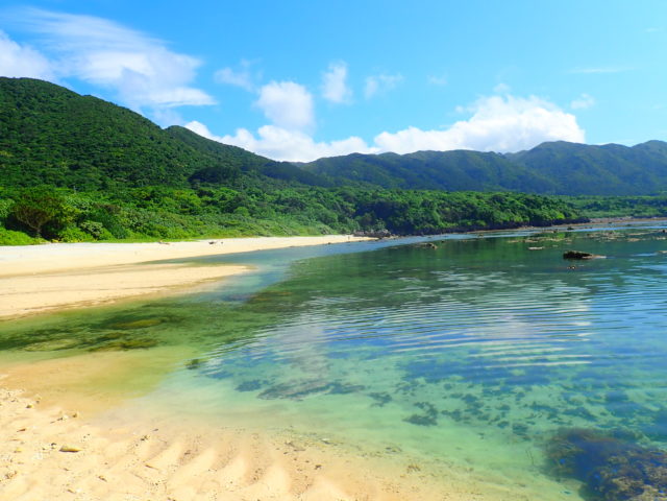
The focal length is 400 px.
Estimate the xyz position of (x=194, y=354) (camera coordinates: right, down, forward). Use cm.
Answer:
(-471, 351, 1362)

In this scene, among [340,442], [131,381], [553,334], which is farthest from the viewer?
[553,334]

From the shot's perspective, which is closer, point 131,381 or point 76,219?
point 131,381

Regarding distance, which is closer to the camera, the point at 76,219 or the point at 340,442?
the point at 340,442

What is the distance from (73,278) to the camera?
34188mm

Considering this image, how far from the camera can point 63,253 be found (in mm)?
51094

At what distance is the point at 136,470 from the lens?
6234mm

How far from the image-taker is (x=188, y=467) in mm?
6336

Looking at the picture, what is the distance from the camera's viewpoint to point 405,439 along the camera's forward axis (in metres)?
7.34

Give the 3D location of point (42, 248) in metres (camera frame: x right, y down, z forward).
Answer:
(-37.13, -0.20, 51.31)

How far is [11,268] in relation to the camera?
4025 cm

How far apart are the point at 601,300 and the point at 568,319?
16.4 ft

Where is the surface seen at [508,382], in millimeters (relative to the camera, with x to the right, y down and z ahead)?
(4286, 3237, 9883)

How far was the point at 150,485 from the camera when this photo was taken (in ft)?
18.9

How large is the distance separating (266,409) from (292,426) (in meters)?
1.14

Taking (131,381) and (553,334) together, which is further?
(553,334)

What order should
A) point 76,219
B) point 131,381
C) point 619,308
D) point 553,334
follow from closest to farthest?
point 131,381
point 553,334
point 619,308
point 76,219

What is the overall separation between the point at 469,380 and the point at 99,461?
8.06 meters

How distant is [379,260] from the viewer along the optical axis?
164 feet

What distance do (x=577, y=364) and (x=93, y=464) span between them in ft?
37.0

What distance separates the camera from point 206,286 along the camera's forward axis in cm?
3008

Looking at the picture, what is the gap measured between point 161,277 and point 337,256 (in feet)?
97.7

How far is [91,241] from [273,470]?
7513 cm
